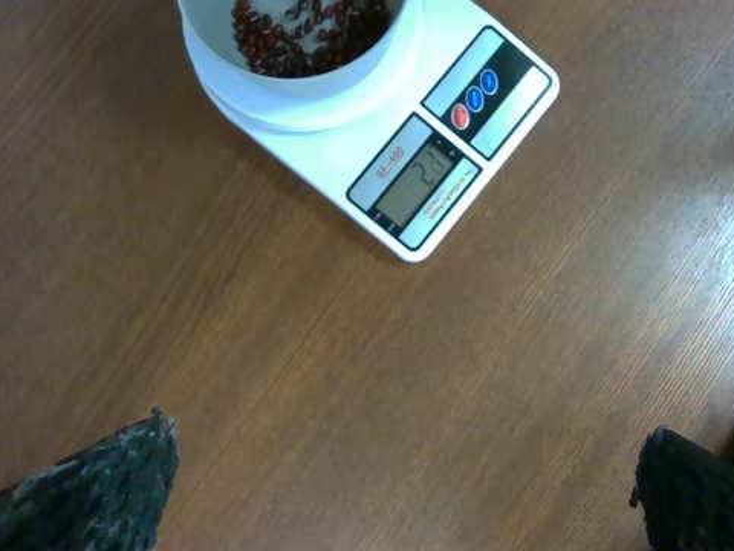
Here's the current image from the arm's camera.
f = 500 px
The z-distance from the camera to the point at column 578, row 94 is 31.6 cm.
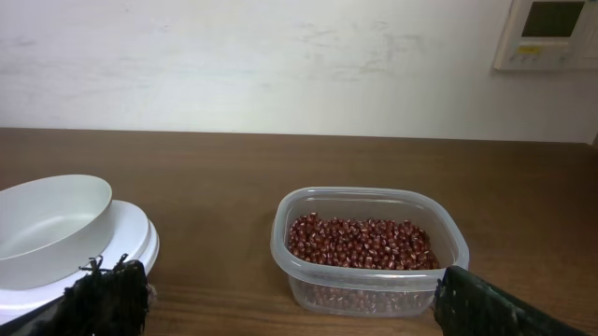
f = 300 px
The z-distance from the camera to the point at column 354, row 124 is 60.6 cm.
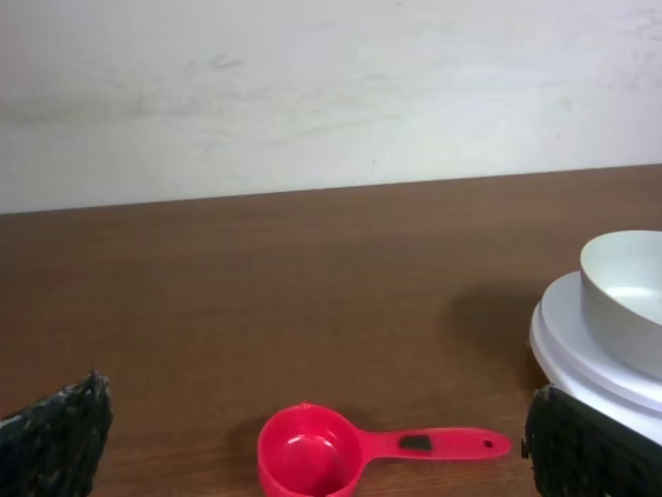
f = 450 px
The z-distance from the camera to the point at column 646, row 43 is 57.5 cm.
